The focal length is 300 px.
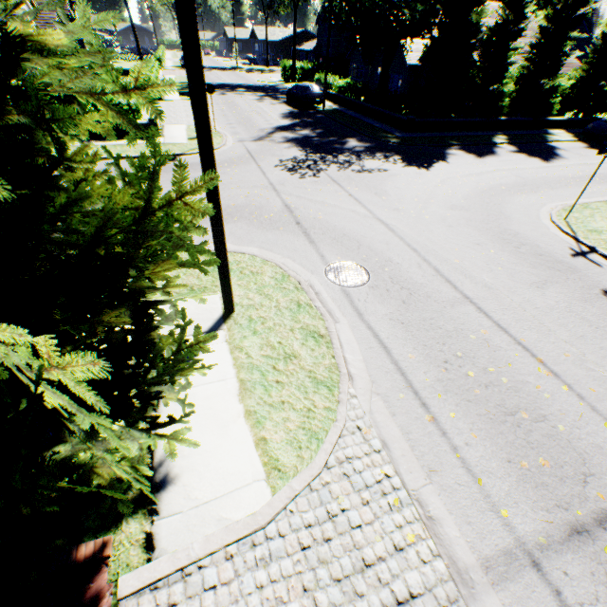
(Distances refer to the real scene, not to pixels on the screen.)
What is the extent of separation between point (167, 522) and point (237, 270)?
506 cm

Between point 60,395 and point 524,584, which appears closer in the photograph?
point 60,395

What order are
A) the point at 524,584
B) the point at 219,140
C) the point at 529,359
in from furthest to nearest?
the point at 219,140 > the point at 529,359 > the point at 524,584

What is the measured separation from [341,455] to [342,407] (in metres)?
0.71

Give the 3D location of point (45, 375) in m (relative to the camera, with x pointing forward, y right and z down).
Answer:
(1.33, -1.13, 0.31)

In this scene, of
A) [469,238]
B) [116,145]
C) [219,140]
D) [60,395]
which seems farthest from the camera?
[219,140]

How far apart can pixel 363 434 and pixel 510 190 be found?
13.5 m

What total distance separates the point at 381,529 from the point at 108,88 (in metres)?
40.1

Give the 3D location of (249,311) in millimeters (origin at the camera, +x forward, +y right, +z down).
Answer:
(6242, -1102, 166)

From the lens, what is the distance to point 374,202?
1120 centimetres

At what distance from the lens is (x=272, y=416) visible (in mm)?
4516

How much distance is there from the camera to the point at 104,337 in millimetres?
2646

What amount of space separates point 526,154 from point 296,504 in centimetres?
2264

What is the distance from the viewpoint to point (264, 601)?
305 centimetres

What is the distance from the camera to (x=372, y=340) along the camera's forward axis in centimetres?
591

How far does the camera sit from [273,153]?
50.8 feet

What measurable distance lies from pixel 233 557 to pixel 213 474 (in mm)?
900

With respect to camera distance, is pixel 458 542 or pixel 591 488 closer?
pixel 458 542

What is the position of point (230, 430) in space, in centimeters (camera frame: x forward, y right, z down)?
(433, -104, 181)

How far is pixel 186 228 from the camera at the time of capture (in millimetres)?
2939

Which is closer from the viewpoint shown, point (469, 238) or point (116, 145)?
point (469, 238)

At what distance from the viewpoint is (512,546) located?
352 cm

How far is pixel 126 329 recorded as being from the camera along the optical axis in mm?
2727
